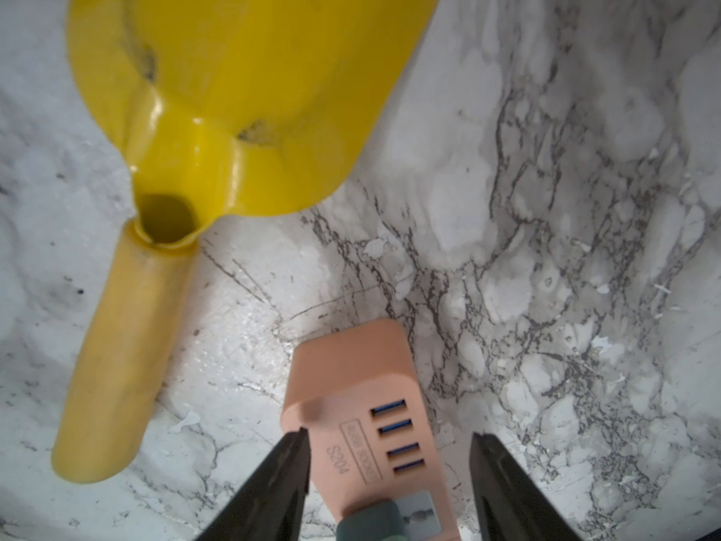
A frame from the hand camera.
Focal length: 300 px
Distance from camera: which is greater, the spot at pixel [449, 302] or the pink power strip at [358, 374]?
[A] the pink power strip at [358, 374]
[B] the spot at pixel [449, 302]
Answer: [B]
Distance from camera: which is greater, the yellow scoop at [231, 93] or the spot at pixel [92, 249]?
[A] the spot at pixel [92, 249]
[B] the yellow scoop at [231, 93]
Answer: [A]
Distance from camera: which is greater, the spot at pixel [137, 176] or the spot at pixel [662, 448]?
[A] the spot at pixel [662, 448]
[B] the spot at pixel [137, 176]
Answer: [A]
Distance from camera: which is greater, the spot at pixel [465, 452] or the spot at pixel [417, 51]?
[A] the spot at pixel [417, 51]
[B] the spot at pixel [465, 452]
Answer: [B]
I'm wondering how far the yellow scoop at [231, 93] is from the spot at pixel [137, 176].
[A] 4.7 centimeters
[B] 3.0 centimeters
Answer: [B]
What's the distance from my viewpoint to the spot at pixel [651, 32]?
[A] 4.1 centimeters
[B] 8.9 centimeters
Answer: [B]
